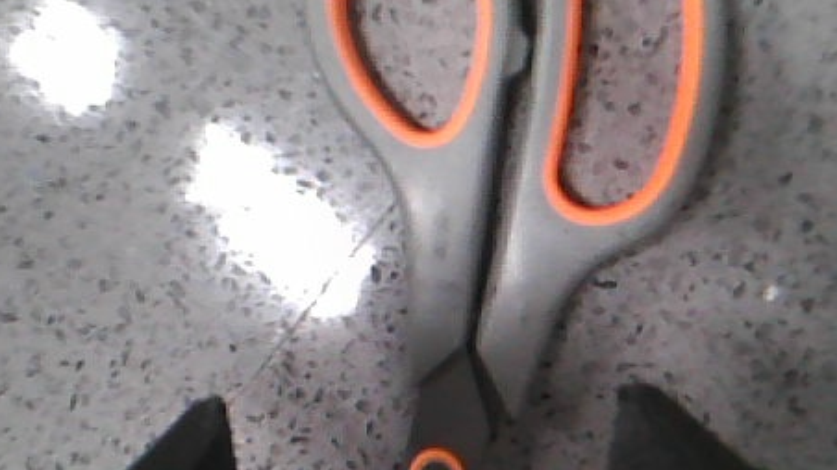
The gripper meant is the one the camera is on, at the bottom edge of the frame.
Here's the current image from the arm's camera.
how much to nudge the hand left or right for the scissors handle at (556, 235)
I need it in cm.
right 2.5 cm

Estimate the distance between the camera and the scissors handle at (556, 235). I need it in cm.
17.3 cm

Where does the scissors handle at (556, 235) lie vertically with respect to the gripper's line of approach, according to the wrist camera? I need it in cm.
up 0.6 cm

